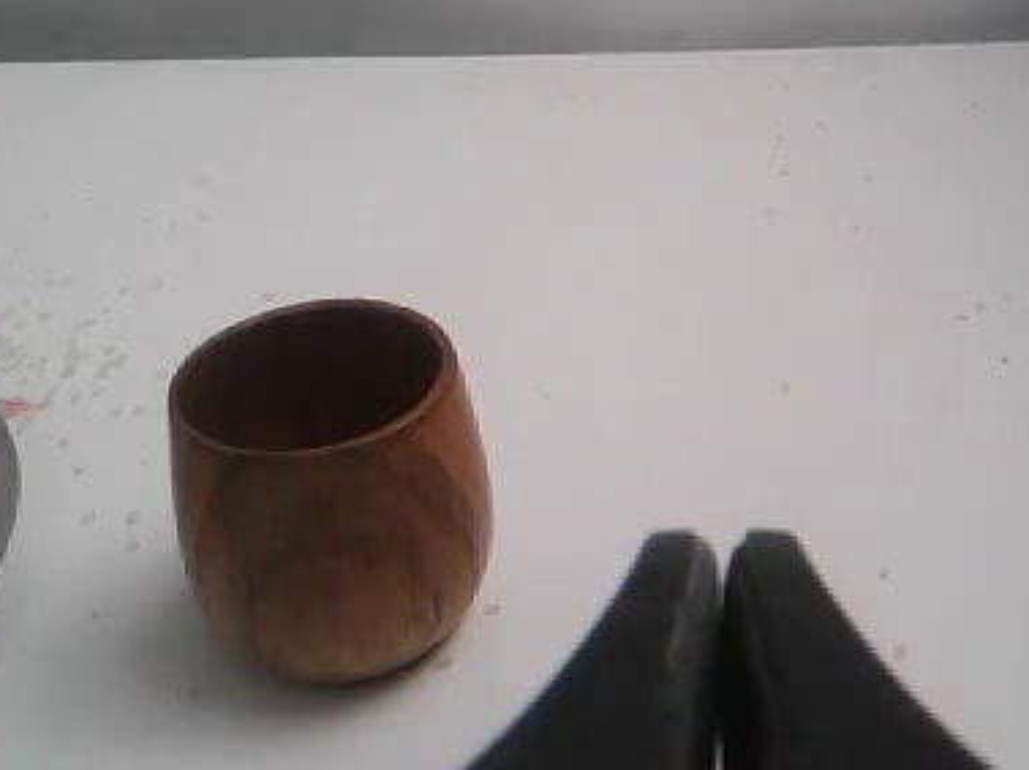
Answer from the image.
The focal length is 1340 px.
Can I get the width of the wooden cup (mm)?
=> Approx. 75 mm.
Compute the depth of the wooden cup in camera coordinates. Give it in mm.
=> Approx. 310 mm.
